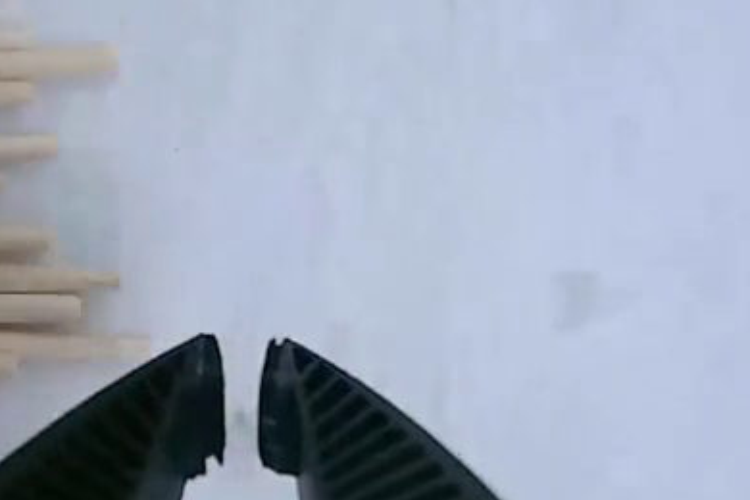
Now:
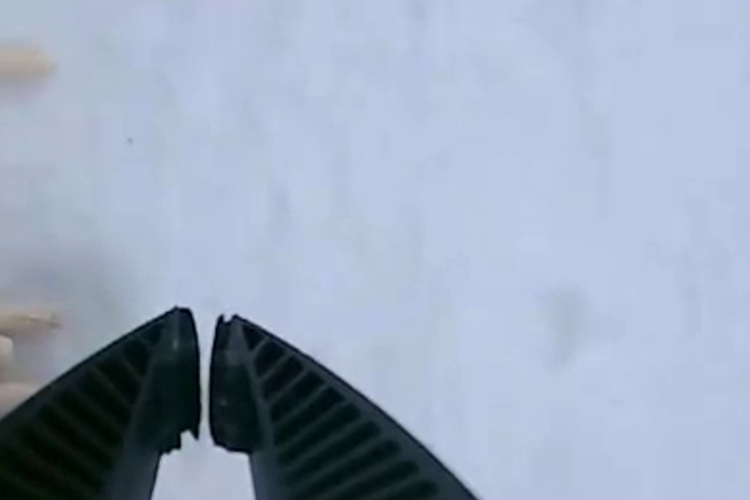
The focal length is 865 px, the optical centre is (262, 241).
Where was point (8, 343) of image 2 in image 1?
[78, 302]
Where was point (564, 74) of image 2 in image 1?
[581, 73]
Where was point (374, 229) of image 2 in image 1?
[393, 213]
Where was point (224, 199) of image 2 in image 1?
[262, 184]
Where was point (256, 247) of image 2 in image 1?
[288, 226]
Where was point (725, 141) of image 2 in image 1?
[733, 138]
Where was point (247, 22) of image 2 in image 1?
[289, 25]
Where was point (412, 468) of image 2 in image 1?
on the gripper
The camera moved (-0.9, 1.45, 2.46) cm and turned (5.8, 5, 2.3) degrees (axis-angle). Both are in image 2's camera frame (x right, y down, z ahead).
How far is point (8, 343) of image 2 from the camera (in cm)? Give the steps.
Same point in image 1: (78, 302)
Lens distortion: small
Without the rotation = (78, 302) rotated by (-5.8, -5, -2.3) degrees = (-1, 403)
Parallax in y = 403 - 343 = 60 px
Pixels from centre = 403 - 241 = 162 px
Depth = (focal length * move down - pixels from centre * move ahead) / parallax = (865 * 1.45 - 162 * 2.46) / 60 = (1254.25 - 398.52) / 60 = 855.73 / 60 = 14.3 cm
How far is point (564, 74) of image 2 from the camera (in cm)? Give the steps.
Same point in image 1: (581, 73)
Lens distortion: small
Without the rotation = (581, 73) rotated by (-5.8, -5, -2.3) degrees = (489, 155)
Parallax in y = 155 - 74 = 81 px
Pixels from centre = 155 - 241 = -86 px
Depth = (focal length * move down - pixels from centre * move ahead) / parallax = (865 * 1.45 - (-86) * 2.46) / 81 = (1254.25 - (-211.56)) / 81 = 1465.81 / 81 = 18.1 cm
